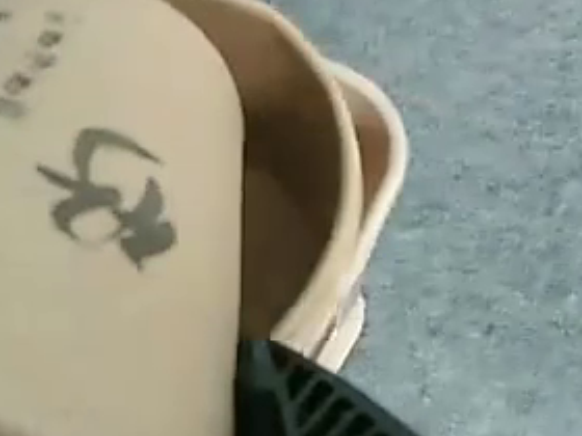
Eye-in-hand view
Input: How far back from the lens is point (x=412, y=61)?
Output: 35.2 centimeters
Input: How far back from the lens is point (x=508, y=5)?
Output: 35.8 centimeters
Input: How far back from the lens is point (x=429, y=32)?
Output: 35.6 centimeters
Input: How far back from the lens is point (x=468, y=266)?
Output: 33.1 centimeters
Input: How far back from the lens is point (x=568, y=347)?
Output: 32.3 centimeters
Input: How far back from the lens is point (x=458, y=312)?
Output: 32.7 centimeters
